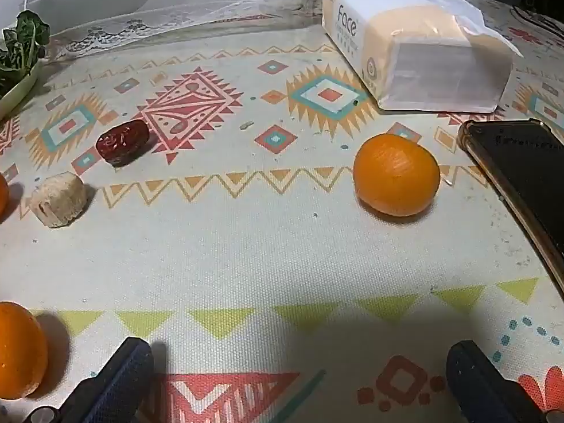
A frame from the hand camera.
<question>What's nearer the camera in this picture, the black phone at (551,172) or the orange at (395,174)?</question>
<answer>The orange is the nearer one.</answer>
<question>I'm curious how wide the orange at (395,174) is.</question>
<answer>It's about 1.3 inches across.</answer>
